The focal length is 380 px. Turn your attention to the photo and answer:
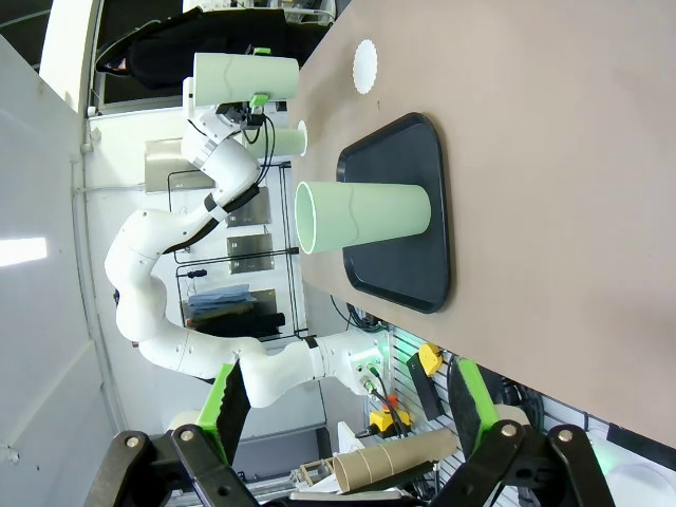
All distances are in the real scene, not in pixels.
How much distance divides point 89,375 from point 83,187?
1956 mm

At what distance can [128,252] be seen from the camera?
2.480ft

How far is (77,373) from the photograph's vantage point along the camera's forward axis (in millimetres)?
2884

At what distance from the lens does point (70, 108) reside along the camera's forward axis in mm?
2909

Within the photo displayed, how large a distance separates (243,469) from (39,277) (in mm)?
3719

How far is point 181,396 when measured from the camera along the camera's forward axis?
392.6cm

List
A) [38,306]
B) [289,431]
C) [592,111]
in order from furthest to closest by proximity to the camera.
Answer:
[289,431]
[38,306]
[592,111]

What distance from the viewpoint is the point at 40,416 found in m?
2.020

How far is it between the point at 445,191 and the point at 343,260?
349 millimetres

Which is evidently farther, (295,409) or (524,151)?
(295,409)

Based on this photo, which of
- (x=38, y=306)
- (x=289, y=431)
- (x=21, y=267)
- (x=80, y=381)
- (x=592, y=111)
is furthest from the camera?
(x=289, y=431)

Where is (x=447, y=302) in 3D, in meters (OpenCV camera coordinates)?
(0.135, 0.049, 0.470)

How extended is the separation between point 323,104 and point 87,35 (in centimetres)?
392.0

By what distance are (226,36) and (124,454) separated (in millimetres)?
2473

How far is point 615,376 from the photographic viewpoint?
24.6 cm

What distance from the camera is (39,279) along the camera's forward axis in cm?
239.0

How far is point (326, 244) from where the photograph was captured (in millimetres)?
437

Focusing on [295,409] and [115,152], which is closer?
[115,152]

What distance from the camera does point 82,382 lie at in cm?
297.9

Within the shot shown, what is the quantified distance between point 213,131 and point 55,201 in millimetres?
3140

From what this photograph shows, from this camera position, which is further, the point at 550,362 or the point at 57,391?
the point at 57,391

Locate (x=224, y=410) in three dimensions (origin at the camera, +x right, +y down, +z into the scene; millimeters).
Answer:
(-38, 48, 116)

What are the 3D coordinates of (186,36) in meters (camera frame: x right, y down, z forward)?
(-0.907, -1.341, 1.867)
